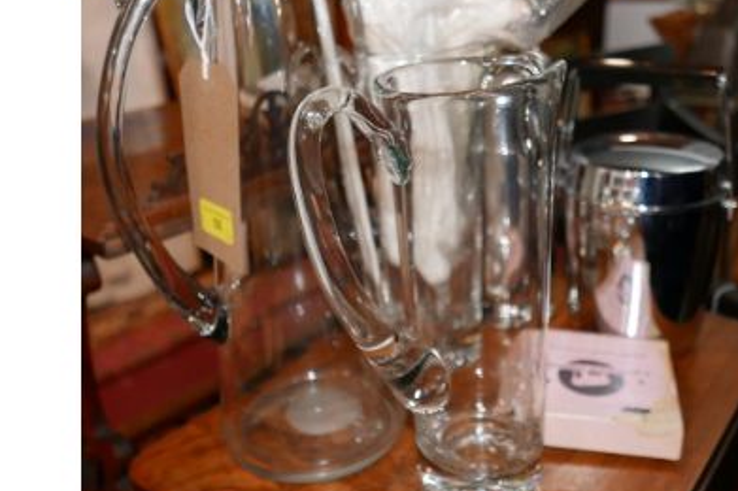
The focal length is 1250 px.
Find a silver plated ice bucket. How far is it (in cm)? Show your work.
Location: (644, 231)
Edges: (635, 337), (655, 133)
Size in pixels = √((655 − 635)² + (337 − 133)²) = 205 px
Physical size ≈ 14.8 cm
Depth = focal length × physical size / size in pixels = 1250 × 14.8 / 205 = 90.2 cm
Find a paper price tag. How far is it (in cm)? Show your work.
Location: (214, 161)
Edges: (199, 59), (231, 269)
Size in pixels = √((231 − 199)² + (269 − 59)²) = 212 px
Physical size ≈ 13.4 cm
Depth = focal length × physical size / size in pixels = 1250 × 13.4 / 212 = 79.0 cm
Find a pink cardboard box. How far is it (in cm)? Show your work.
Location: (612, 395)
Edges: (546, 359), (682, 435)
Size in pixels = √((682 − 546)² + (435 − 359)²) = 156 px
Physical size ≈ 10.4 cm
Depth = focal length × physical size / size in pixels = 1250 × 10.4 / 156 = 83.3 cm
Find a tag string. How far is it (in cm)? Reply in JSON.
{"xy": [206, 19], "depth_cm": 77.5}
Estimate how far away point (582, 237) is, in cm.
92.2
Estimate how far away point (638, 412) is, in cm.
82.4
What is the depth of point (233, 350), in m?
0.863
